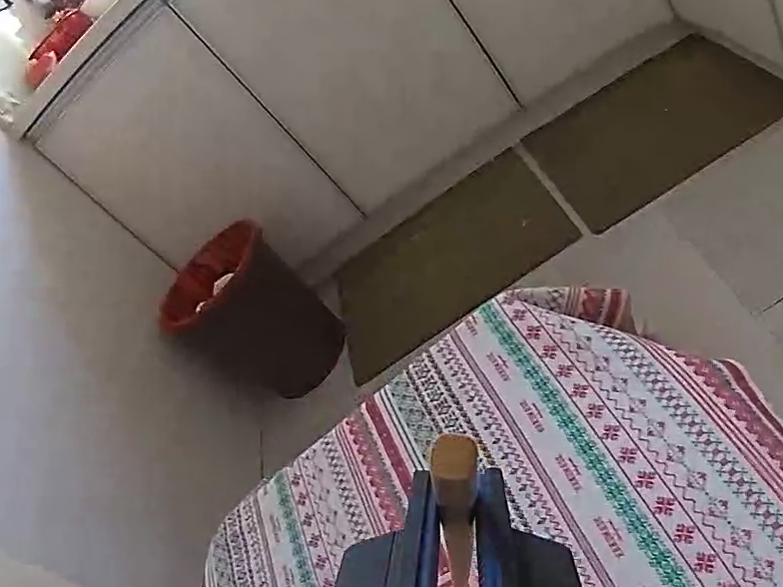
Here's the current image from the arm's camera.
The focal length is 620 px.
Q1. How far away from the viewer does the red-rimmed bin sit?
A: 438 centimetres B: 108 centimetres C: 217 centimetres
A1. B

Q2. The red-rimmed bin — how wide is it in reality?
A: 39 centimetres B: 8 centimetres C: 23 centimetres D: 13 centimetres
A2. C

